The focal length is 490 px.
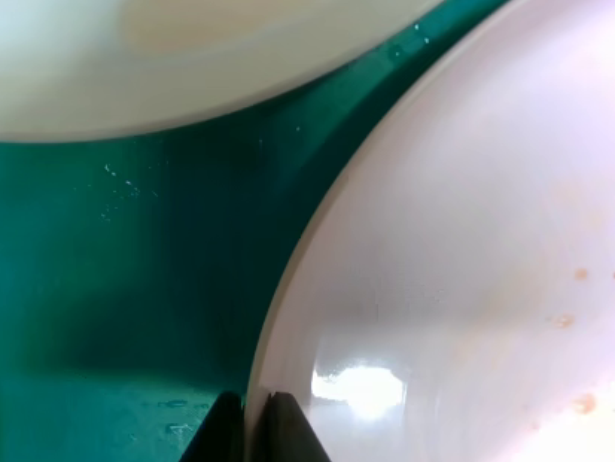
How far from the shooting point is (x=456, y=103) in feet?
0.297

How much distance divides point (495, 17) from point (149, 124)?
0.062 metres

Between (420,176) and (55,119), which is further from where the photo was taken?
(420,176)

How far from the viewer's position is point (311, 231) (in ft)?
0.307

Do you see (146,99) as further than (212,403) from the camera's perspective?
No

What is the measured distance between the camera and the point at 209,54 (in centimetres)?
8.1

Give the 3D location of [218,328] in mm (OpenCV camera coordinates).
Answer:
(-19, 20, 99)

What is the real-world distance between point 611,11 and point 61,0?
0.311 ft

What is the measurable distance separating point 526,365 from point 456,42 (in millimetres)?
68

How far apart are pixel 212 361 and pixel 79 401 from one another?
31 mm

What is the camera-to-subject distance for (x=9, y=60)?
0.077m

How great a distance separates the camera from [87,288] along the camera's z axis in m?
0.093

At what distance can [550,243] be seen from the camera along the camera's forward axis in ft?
0.329

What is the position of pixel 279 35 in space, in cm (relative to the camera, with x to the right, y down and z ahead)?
(-0.5, -3.2, 8.1)

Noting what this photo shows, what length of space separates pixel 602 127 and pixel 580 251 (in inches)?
0.94

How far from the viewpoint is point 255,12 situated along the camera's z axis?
0.082 meters

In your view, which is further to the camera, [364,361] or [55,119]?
[364,361]

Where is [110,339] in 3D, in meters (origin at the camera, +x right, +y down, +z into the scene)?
(-0.041, 0.023, 0.097)

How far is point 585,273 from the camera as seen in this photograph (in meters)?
0.103

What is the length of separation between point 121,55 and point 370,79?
1.72 inches

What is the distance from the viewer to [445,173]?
0.307ft
